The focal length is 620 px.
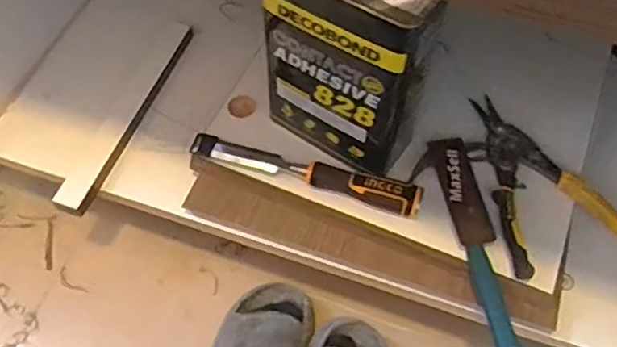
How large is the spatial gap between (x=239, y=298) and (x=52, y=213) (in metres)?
0.31

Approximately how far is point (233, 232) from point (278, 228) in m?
0.06

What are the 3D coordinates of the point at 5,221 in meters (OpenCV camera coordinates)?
(-0.441, 0.070, 0.903)

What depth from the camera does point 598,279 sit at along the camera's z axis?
2.515 ft

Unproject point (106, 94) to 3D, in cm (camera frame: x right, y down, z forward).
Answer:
(-27.2, -10.6, 83.8)

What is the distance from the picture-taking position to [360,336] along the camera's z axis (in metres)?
0.78

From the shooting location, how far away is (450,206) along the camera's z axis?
0.70 meters

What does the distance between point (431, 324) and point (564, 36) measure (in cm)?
44.5

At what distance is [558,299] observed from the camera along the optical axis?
2.245 feet

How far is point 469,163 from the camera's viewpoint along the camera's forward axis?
72.1 centimetres

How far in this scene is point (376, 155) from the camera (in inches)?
27.66

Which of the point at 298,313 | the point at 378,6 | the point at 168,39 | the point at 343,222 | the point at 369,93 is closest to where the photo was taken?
the point at 378,6

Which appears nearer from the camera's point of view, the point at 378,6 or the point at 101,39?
the point at 378,6

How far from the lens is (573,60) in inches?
34.46

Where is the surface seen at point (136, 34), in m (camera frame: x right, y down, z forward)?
(-0.248, -0.201, 0.896)

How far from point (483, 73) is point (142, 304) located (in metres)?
0.60

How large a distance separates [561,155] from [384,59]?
1.328ft

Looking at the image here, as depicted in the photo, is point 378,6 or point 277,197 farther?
point 277,197

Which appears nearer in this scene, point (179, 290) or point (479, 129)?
point (479, 129)

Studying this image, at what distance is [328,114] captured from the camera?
0.68 metres

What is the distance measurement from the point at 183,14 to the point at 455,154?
453 millimetres

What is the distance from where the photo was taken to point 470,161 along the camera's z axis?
29.03 inches

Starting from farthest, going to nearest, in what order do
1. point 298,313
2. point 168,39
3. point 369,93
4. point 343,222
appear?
point 168,39, point 298,313, point 343,222, point 369,93
